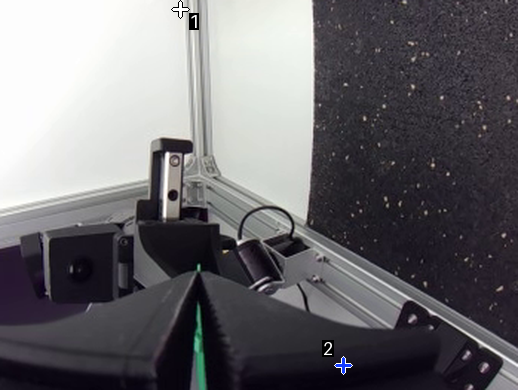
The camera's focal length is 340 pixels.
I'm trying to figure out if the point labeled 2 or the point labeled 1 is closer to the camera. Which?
the point labeled 2

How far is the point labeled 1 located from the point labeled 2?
813 mm

